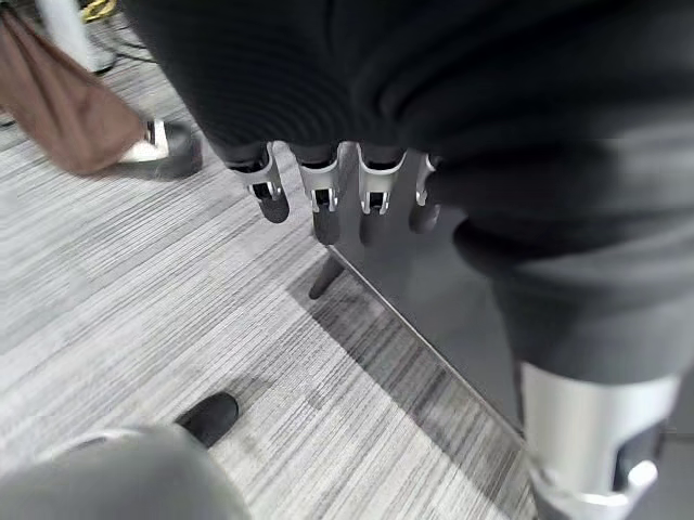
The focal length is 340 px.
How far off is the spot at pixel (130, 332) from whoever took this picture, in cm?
56.1 cm

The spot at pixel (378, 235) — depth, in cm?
17.8 cm

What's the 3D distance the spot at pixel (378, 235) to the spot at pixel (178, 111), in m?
0.719 m

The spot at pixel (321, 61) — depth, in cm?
6.0 cm

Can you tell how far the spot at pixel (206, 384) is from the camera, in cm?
56.3 cm

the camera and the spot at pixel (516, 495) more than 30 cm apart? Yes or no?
Yes

